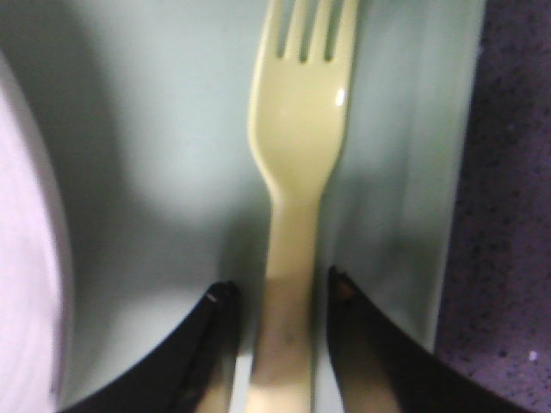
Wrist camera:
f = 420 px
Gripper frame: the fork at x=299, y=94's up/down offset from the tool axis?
Up 5.8 cm
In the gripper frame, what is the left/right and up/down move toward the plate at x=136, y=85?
Left 3.7 cm / up 5.9 cm
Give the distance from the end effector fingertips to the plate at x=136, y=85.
Approximately 7.1 cm
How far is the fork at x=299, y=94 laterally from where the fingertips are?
Right 0.3 cm
